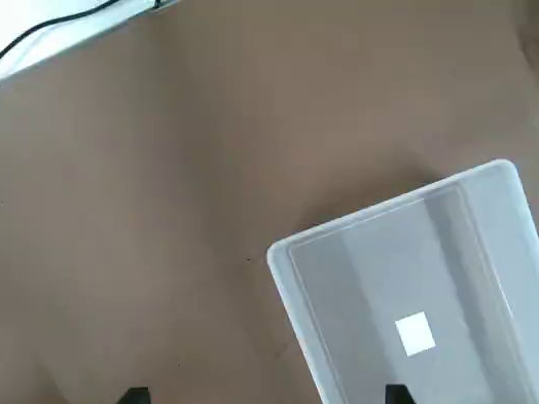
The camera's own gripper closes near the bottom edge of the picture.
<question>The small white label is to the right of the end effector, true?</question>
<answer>yep</answer>
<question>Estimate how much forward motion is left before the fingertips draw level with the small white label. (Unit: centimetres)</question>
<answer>about 30.8 cm</answer>
